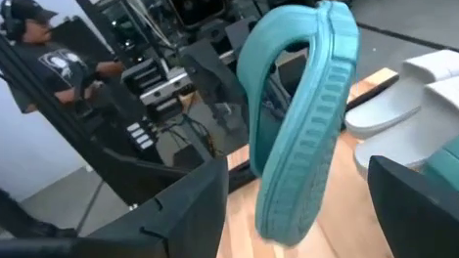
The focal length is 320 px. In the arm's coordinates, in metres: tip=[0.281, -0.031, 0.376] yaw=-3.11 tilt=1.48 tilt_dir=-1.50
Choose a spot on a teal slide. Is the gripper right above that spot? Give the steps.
Teal slide: at (294, 139)
Where the gripper would land: below the image
Error right in the image ≈ -0.003 m
Error up in the image ≈ 0.024 m
Image right, in the arm's axes = (cos(yaw), sin(yaw)) = (cos(-3.11), sin(-3.11)) = (-1.000, -0.032)
Image up, in the arm's axes = (-sin(yaw), cos(yaw)) = (0.032, -1.000)
Move = error right × image right + error up × image up = -0.003 × (-1.000, -0.032) + 0.024 × (0.032, -1.000) = (0.004, -0.024) m
Goal = tip + move = (0.281, -0.031) + (0.004, -0.024) = (0.285, -0.055) m
Distance to move = √(0.004² + (-0.024)²) = 0.024 m
Lined up (within 0.02 m)? 0.024 ≥ 0.02, so no
